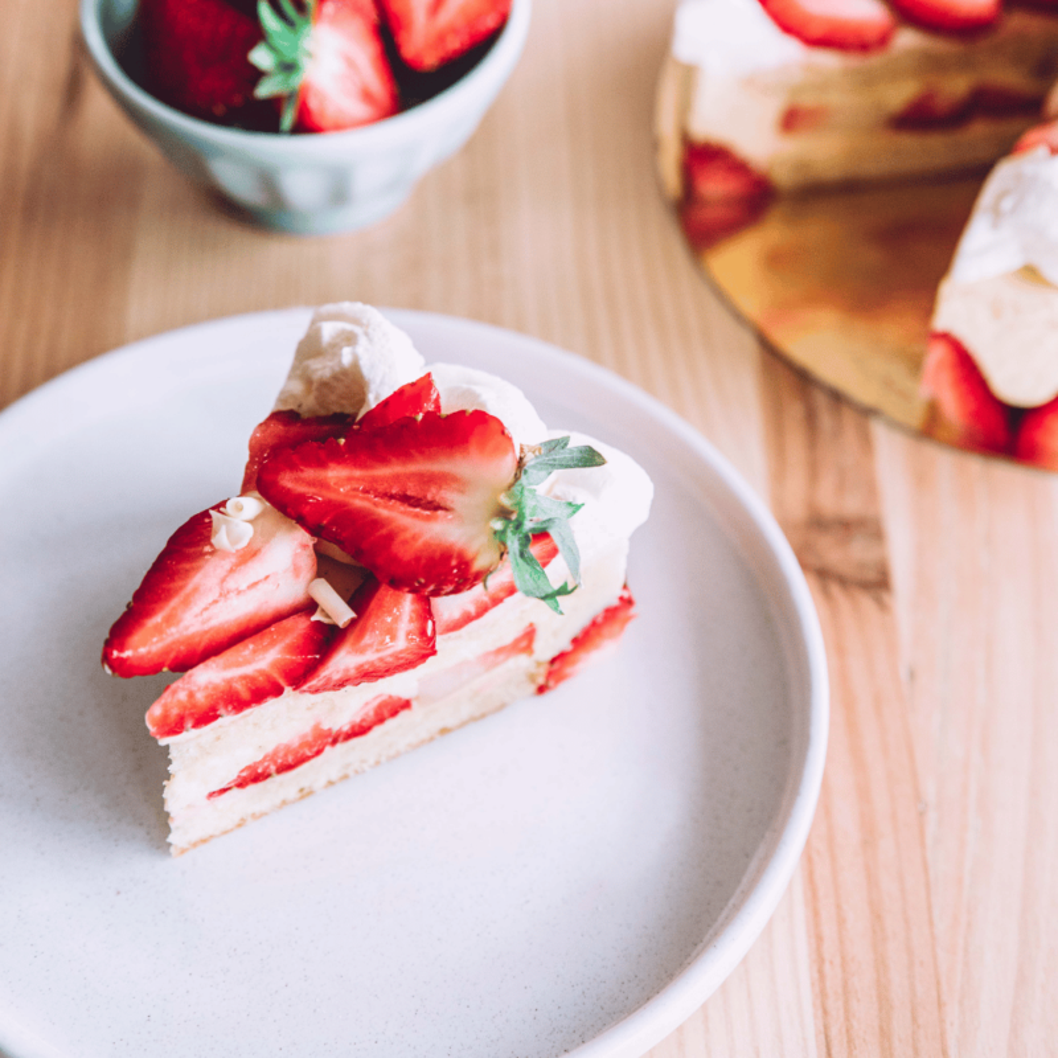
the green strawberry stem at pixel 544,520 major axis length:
28 mm
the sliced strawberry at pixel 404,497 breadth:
30 mm
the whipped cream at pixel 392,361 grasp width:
73 mm
